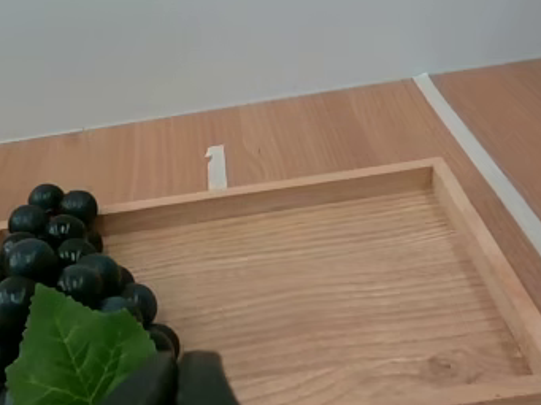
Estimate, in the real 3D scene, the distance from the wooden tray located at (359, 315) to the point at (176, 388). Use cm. Around 18.7 centimetres.
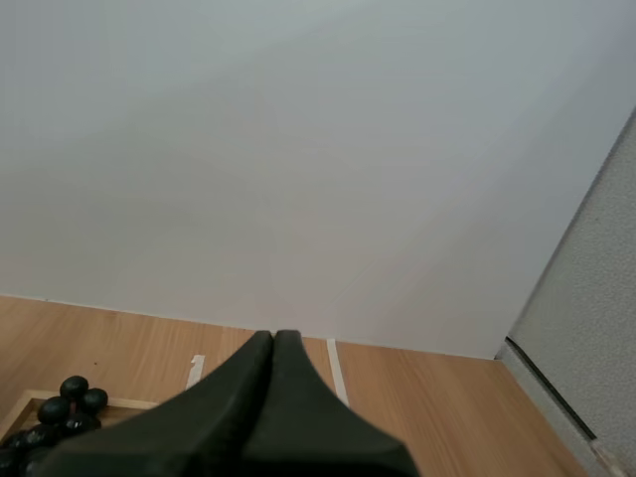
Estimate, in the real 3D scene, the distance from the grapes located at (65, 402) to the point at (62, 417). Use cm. Around 1.1 centimetres.
